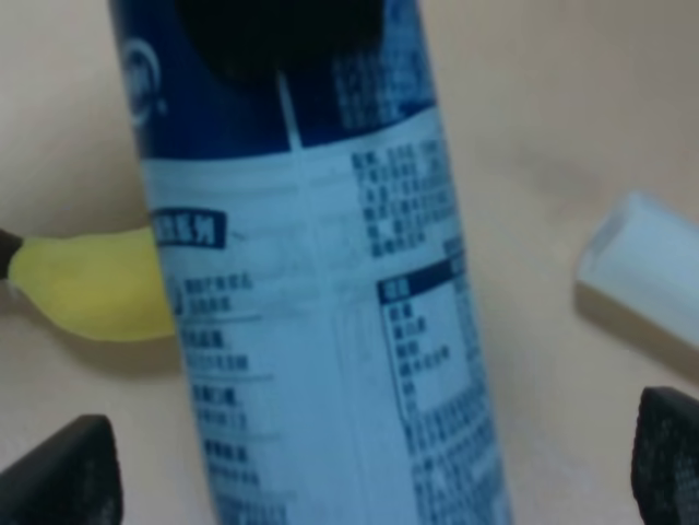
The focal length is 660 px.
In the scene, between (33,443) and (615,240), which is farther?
(615,240)

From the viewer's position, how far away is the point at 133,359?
28.2 centimetres

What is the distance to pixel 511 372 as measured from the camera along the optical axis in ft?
1.015

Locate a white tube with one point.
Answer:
(644, 264)

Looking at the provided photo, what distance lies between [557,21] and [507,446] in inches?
9.06

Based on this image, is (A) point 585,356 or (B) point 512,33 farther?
(B) point 512,33

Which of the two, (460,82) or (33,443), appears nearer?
(33,443)

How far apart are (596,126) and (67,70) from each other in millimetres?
266

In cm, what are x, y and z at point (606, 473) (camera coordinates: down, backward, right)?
(9.5, -30.4, 11.5)

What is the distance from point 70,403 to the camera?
0.273 meters

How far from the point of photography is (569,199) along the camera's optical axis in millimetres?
341

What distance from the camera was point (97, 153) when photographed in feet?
0.996

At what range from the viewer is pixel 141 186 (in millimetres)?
304

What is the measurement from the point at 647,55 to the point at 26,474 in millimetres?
382

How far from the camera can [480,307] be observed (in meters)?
0.316

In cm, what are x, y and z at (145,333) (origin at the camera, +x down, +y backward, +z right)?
(2.7, -26.4, -8.1)

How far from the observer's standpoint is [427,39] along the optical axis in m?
0.353

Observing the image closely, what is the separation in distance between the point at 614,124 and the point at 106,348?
0.278 m
